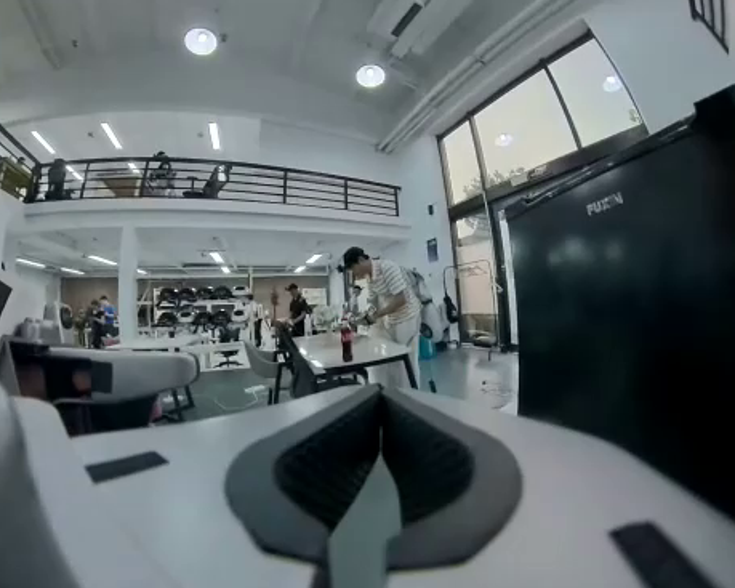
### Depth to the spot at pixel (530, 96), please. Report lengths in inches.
106.7 inches.

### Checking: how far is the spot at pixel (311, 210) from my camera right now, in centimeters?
425.3 centimeters.

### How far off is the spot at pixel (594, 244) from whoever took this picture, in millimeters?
233 millimeters.

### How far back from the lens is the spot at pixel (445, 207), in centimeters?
463.0 centimeters.

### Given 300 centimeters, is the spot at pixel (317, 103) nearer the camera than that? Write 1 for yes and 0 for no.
0

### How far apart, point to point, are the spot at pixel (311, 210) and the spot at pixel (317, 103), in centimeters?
282.8 centimeters.

